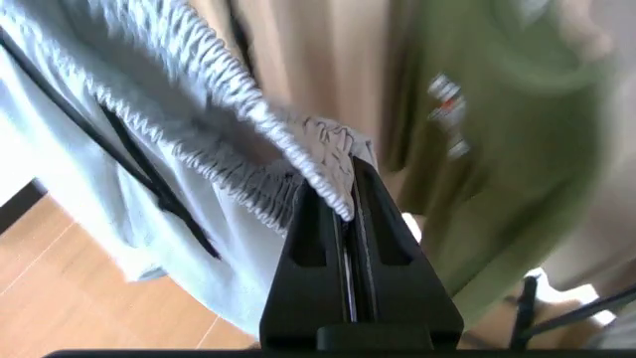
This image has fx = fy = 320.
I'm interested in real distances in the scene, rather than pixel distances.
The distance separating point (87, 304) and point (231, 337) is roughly 55.7 centimetres.
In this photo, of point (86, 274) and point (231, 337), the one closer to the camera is point (231, 337).
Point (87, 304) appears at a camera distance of 112.6 centimetres.
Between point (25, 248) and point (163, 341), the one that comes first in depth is point (163, 341).
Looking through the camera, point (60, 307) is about 113.1 centimetres away.
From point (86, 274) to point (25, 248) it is 34.1 centimetres.
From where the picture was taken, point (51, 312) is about 112.6 centimetres away.
